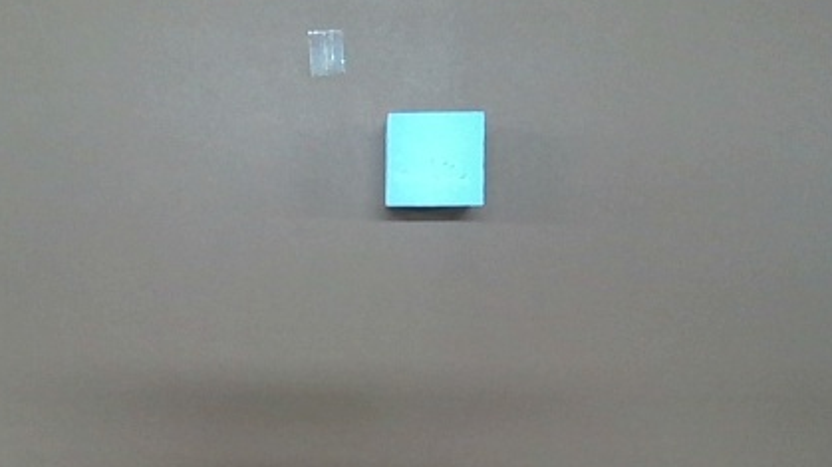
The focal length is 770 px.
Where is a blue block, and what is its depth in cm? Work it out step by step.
Location: (435, 150)
Endpoints: (386, 159), (483, 159)
Size in the image = 483 - 386 = 97 px
Physical size ≈ 6.3 cm
Distance = focal length · physical size / size in the image = 770 · 6.3 / 97 = 50.0 cm
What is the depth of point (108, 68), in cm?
54.8
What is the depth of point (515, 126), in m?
0.551
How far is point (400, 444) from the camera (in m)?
0.589
